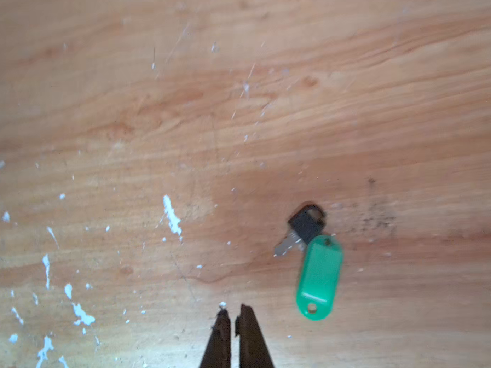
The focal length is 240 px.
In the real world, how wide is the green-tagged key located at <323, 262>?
0.8 inches
